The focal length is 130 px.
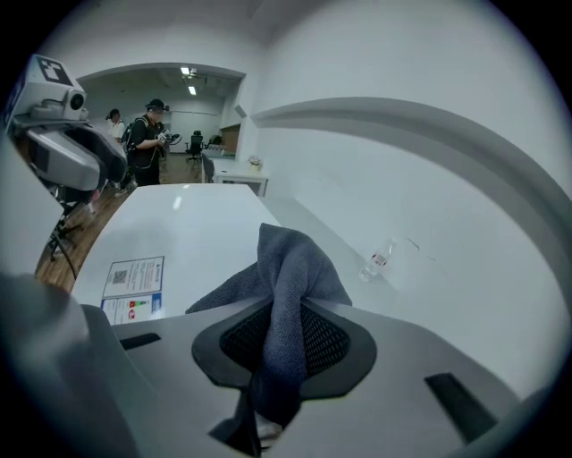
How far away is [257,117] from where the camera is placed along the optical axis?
5.069 feet

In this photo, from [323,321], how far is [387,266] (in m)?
0.683

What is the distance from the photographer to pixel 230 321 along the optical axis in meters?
0.064

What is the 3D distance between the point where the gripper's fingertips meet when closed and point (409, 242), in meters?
0.647

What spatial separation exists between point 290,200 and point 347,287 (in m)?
0.768

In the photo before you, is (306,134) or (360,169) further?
(306,134)

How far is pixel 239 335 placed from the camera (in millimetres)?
63

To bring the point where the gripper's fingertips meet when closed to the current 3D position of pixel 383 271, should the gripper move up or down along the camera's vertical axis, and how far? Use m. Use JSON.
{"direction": "down", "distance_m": 0.156}

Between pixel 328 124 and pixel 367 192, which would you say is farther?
pixel 328 124

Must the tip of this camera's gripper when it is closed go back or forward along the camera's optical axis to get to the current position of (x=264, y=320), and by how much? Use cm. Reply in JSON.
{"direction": "back", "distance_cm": 1.9}

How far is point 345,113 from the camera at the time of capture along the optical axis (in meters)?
0.628

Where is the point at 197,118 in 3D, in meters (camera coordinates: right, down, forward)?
(-3.114, -3.813, 3.323)

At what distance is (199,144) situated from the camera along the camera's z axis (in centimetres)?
366.1

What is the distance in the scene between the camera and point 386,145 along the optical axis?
19.44 inches

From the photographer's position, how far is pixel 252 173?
58.47 inches

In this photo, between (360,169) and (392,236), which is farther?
(360,169)

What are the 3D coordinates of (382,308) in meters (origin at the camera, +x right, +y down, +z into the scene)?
(0.388, 0.321, 0.438)

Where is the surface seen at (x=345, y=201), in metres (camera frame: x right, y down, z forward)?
(0.334, -0.162, 0.740)

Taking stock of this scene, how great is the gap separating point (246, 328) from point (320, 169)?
0.965 metres

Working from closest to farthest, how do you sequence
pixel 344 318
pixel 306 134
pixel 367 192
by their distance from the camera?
pixel 344 318 < pixel 367 192 < pixel 306 134

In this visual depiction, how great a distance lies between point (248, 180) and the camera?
144.1cm

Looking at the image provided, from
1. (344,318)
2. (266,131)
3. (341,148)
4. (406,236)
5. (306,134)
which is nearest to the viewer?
(344,318)

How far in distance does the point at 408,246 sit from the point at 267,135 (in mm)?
1787

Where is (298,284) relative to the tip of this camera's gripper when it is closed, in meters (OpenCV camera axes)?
(0.015, -0.007, 0.001)

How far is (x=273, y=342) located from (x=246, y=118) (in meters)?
2.382

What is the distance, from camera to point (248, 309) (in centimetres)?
8.0

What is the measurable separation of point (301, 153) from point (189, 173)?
133.09 inches
